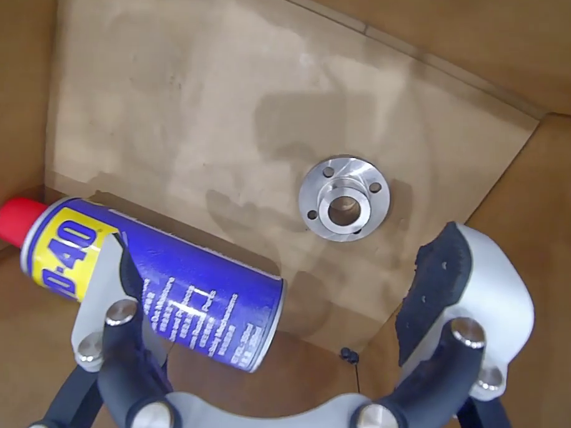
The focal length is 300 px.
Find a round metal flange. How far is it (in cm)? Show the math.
Location: (343, 199)
Edges: (298, 199), (390, 199)
Apparent size = 390 - 298 = 92 px
Actual size ~ 5.7 cm
Depth = focal length * actual size / apparent size = 300 * 5.7 / 92 = 18.6 cm
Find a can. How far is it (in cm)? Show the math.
Location: (207, 302)
Edges: (28, 229), (276, 330)
Apparent size = sqrt((276 - 28)**2 + (330 - 229)**2) = 268 px
Actual size ~ 15.8 cm
Depth = focal length * actual size / apparent size = 300 * 15.8 / 268 = 17.7 cm
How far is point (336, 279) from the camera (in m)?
0.22
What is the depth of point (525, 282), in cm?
13.4
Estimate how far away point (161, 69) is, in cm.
17.8
